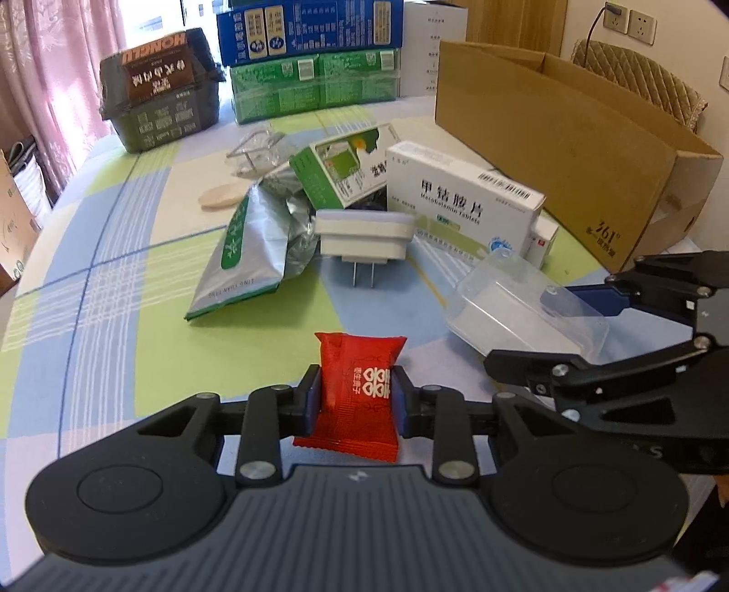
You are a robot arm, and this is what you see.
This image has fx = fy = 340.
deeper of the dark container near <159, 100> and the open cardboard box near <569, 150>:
the dark container
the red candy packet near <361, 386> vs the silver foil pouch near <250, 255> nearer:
the red candy packet
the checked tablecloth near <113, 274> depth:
255 mm
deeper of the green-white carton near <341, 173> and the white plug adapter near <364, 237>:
the green-white carton
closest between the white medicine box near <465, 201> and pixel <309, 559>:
pixel <309, 559>
